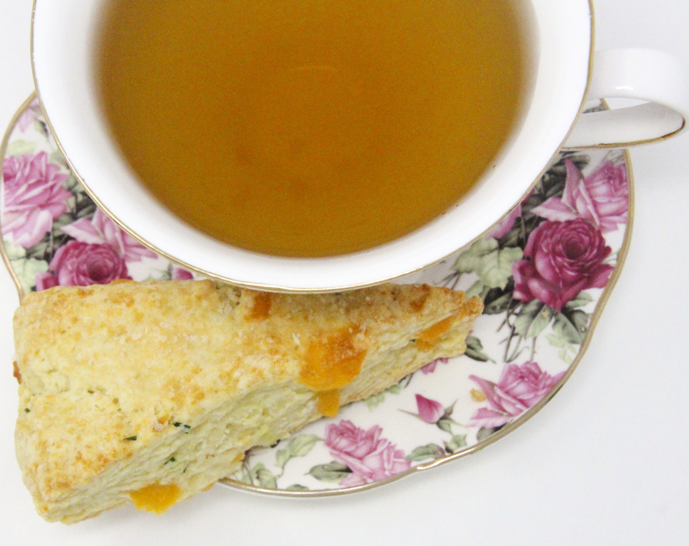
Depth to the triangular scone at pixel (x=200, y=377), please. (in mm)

198 mm.

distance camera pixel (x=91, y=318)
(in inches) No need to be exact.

Its depth is about 8 in.

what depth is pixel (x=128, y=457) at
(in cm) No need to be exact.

Roughly 19 cm.

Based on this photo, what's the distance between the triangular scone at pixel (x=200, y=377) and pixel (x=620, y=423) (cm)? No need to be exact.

Looks like 10 cm.

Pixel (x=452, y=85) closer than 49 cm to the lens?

Yes.

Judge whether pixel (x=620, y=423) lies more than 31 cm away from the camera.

No.

